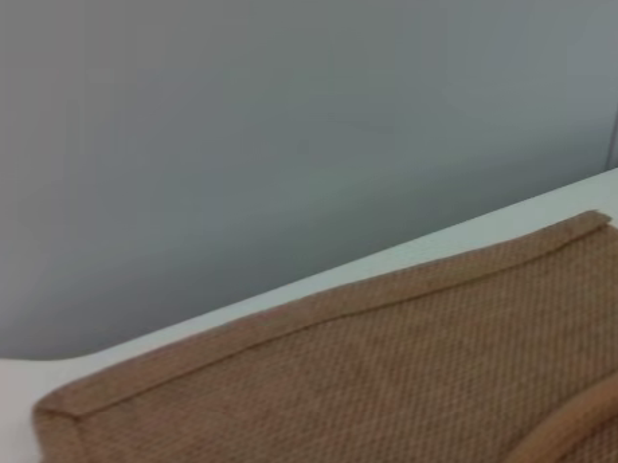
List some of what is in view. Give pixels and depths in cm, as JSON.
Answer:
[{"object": "handle", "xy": [591, 427], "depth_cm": 30.5}]

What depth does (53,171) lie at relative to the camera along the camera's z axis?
342 mm

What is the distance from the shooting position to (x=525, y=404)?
0.315 m

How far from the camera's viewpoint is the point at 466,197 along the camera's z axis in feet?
1.489

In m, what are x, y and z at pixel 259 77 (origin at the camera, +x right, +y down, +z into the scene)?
(-0.022, -0.068, 0.359)

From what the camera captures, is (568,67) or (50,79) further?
(568,67)

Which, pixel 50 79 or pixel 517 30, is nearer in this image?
pixel 50 79

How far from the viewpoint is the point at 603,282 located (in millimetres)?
367

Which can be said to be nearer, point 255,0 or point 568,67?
point 255,0

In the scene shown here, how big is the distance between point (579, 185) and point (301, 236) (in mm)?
149

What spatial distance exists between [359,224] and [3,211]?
17.8 cm

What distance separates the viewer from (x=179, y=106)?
0.350 meters

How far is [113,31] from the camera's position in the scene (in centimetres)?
32.0

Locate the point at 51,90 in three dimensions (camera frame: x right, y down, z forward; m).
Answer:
(-0.101, -0.056, 0.322)

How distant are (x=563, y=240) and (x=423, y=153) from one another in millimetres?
83

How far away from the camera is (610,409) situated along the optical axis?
0.308 m

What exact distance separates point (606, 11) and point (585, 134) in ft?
0.233

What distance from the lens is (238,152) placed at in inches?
14.81
